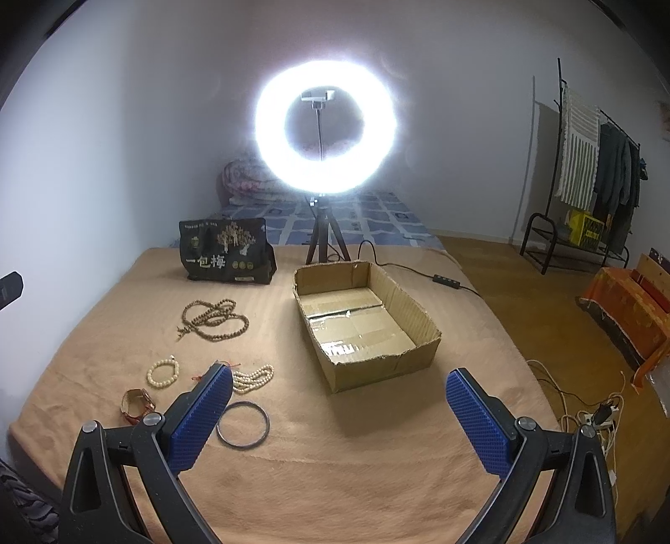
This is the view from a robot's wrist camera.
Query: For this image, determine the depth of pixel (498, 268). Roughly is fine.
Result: 58 in
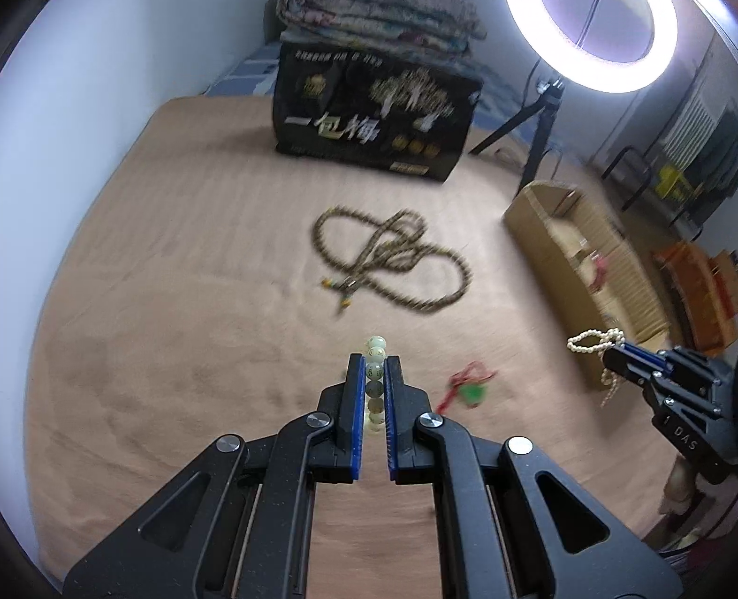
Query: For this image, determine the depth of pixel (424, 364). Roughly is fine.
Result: 9 in
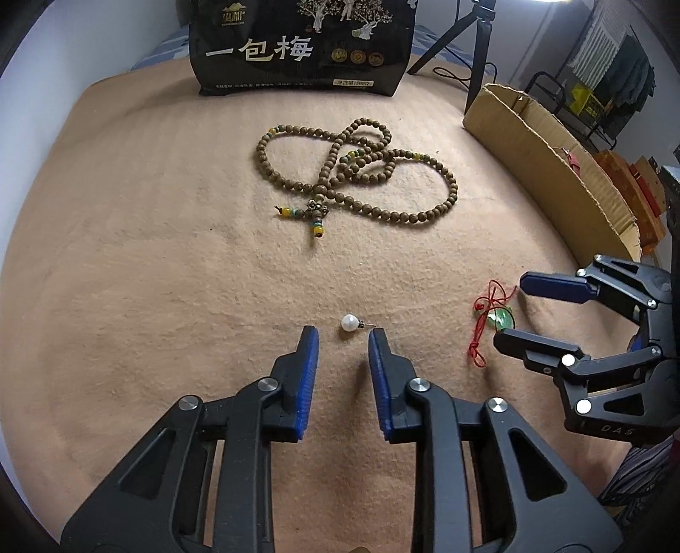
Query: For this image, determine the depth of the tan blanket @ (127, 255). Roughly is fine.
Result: 5 in
